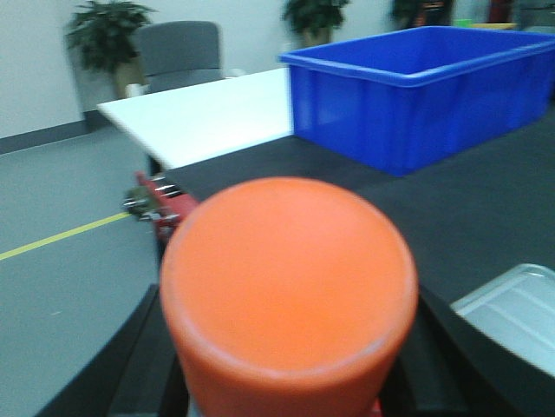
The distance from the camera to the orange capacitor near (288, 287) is 7.8 cm.
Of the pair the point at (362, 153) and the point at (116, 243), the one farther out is the point at (116, 243).
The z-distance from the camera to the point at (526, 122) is 89.4 cm.
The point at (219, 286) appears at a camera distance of 7.8 cm.
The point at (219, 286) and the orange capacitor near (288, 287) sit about 1.2 cm from each other.
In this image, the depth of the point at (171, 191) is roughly 82.2 cm.
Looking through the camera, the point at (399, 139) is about 69.9 cm away.
